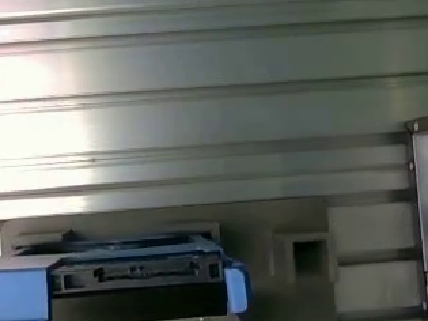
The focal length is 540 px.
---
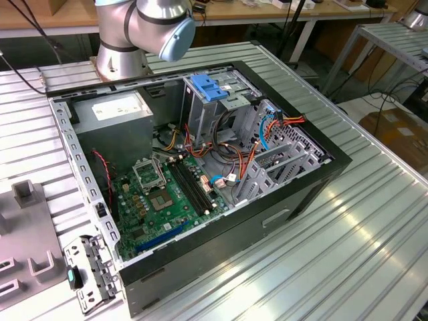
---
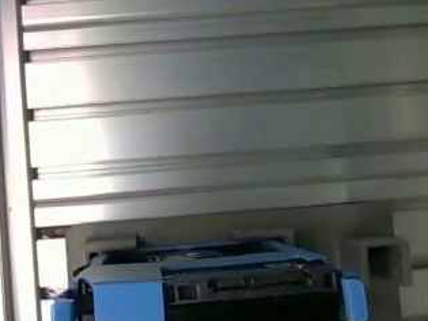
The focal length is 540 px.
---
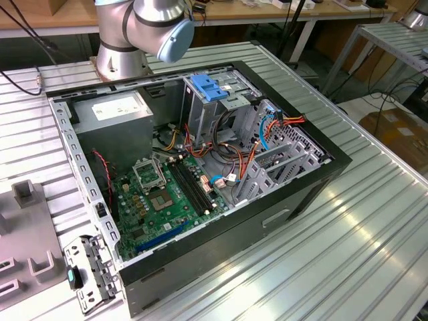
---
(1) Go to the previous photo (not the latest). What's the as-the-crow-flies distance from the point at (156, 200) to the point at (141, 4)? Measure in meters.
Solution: Approx. 0.133 meters
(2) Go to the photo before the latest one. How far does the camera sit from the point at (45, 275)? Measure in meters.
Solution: Approx. 0.348 meters
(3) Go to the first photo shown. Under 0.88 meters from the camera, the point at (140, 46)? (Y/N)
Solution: Y
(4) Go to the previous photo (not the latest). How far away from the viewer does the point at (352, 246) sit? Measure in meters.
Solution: Approx. 0.338 meters
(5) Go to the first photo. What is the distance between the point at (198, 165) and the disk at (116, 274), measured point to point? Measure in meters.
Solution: Approx. 0.167 meters
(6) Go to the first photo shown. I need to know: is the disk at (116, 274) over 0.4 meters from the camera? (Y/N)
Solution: N
